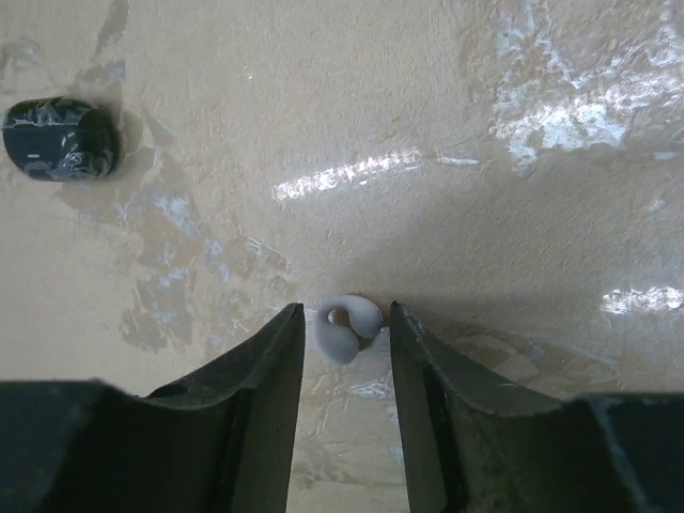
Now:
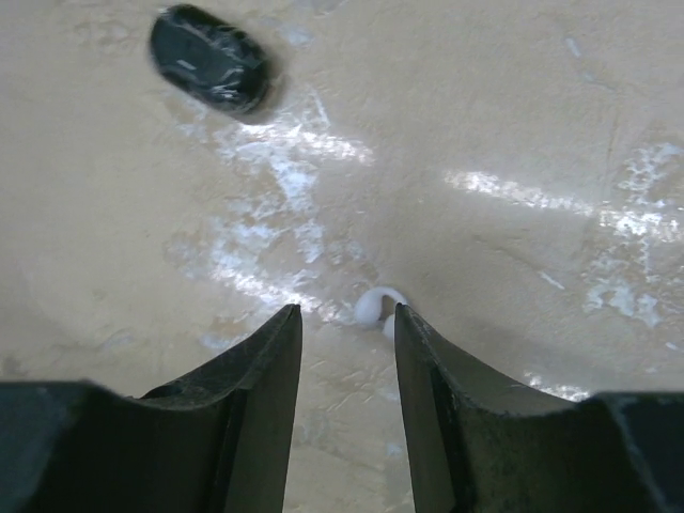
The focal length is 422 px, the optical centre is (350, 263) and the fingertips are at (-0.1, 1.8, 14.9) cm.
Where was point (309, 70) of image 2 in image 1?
[137, 94]
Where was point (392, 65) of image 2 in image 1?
[191, 38]
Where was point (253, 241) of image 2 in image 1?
[176, 287]
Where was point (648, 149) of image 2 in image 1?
out of view
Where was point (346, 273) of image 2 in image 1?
[258, 275]
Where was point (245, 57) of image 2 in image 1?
[64, 118]
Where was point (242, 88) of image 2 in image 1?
[83, 148]
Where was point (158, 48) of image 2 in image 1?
[13, 155]
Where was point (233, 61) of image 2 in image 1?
[58, 128]
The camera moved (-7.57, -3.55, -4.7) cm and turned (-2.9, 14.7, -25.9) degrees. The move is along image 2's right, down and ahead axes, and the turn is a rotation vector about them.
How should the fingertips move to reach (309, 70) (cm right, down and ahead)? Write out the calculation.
In image 1: (137, 94)
Lens distortion: small
With the camera's turn undone = (137, 94) rotated by (2.9, -14.7, 25.9) degrees = (101, -78)
Shift in x = 101 - 309 = -208 px
Pixels from centre = 101 - 350 = -249 px
Depth = (focal length * move right - pixels from centre * move ahead) / shift = (422 * (-7.57) - (-249) * (-4.7)) / (-208) = (-3194.54 - 1170.3) / (-208) = -4364.84 / (-208) = 21.0 cm
Right of the camera = (x - centre x) * depth / focal length = (309 - 350) * 21.0 / 422 = -2.0 cm
Down from the camera = (y - centre y) * depth / focal length = (70 - 263) * 21.0 / 422 = -9.6 cm
Offset = (right, down, depth) - fingertips = (-2.0, -9.6, 21.0) - (-0.1, 1.8, 14.9) = (-1.9, -11.4, 6.1) cm
Between the fingers? no
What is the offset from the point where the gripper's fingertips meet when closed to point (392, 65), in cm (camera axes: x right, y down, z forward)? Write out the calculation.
In image 1: (191, 38)
Lens distortion: small
With the camera's turn undone = (191, 38) rotated by (2.9, -14.7, 25.9) degrees = (192, -96)
Shift in x = 192 - 392 = -200 px
Pixels from centre = 192 - 350 = -158 px
Depth = (focal length * move right - pixels from centre * move ahead) / shift = (422 * (-7.57) - (-158) * (-4.7)) / (-200) = (-3194.54 - 742.6) / (-200) = -3937.14 / (-200) = 19.7 cm
Right of the camera = (x - centre x) * depth / focal length = (392 - 350) * 19.7 / 422 = 2.0 cm
Down from the camera = (y - centre y) * depth / focal length = (65 - 263) * 19.7 / 422 = -9.2 cm
Offset = (right, down, depth) - fingertips = (2.0, -9.2, 19.7) - (-0.1, 1.8, 14.9) = (2.1, -11.0, 4.8) cm
Between the fingers? no
